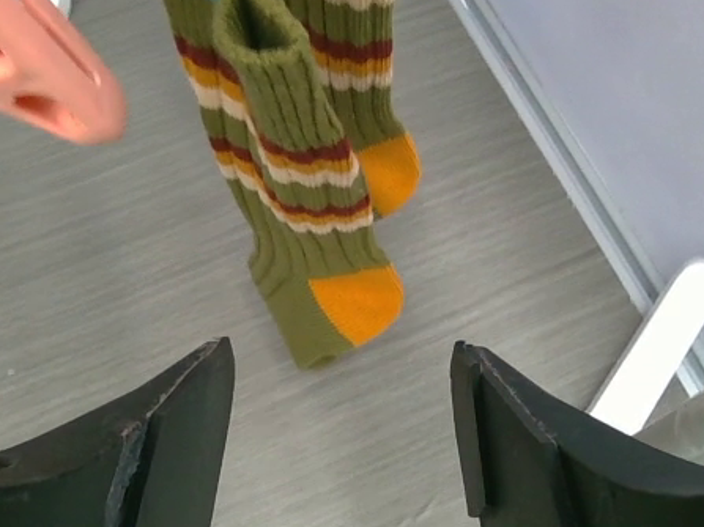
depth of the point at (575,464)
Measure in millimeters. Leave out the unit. 74
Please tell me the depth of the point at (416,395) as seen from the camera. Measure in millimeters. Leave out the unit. 403
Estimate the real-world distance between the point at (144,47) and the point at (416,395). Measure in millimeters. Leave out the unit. 369
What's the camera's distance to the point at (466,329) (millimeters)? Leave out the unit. 419
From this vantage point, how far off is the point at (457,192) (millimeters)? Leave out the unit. 462
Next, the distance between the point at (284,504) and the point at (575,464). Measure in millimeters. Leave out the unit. 336
